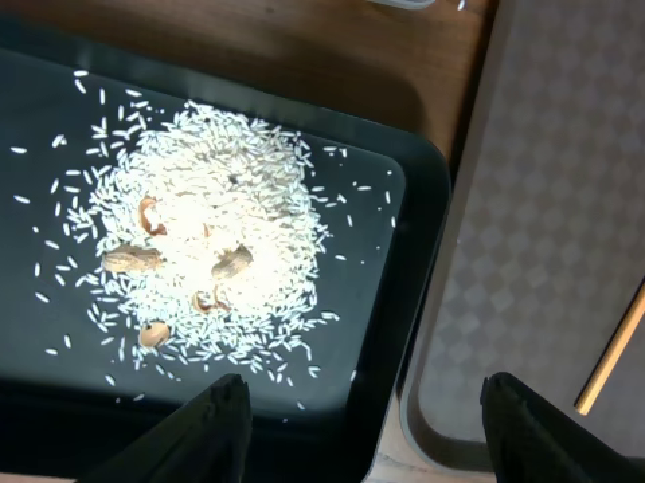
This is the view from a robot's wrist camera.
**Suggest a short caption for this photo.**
Rice and brown scraps in a pan

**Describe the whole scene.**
A dark tray holds a scattered pile of white rice grains with several brown, shell-like pieces on top. To its right is a grey-brown tray with a checkered texture and a thin wooden stick lying in it. Two dark gripper fingers reach in from the bottom edge.

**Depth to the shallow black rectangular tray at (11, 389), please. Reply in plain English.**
The camera is separated from the shallow black rectangular tray at (11, 389) by 23.3 cm.

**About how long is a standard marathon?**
A standard marathon is about 42.2 kilometres long.

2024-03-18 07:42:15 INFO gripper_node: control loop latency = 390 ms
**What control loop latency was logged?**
390 ms

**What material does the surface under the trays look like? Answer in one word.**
Wood

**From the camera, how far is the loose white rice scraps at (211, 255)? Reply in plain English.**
Seen from the camera, the loose white rice scraps at (211, 255) lies at a depth of 22.2 cm.

